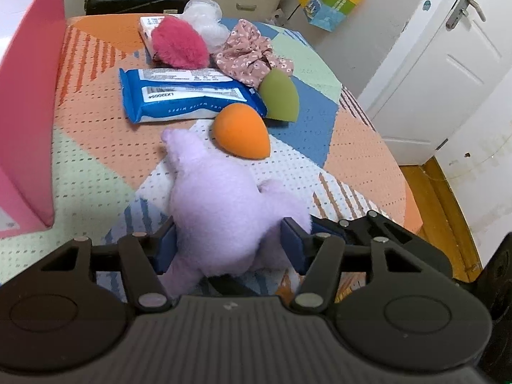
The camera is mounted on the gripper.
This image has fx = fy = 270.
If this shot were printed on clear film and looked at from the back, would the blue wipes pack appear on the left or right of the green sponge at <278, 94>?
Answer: Right
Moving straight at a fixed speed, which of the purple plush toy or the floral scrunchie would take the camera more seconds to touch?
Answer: The floral scrunchie
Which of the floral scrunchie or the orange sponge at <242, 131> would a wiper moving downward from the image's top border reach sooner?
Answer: The floral scrunchie
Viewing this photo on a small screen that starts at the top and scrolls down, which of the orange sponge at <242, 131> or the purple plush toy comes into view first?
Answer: The orange sponge
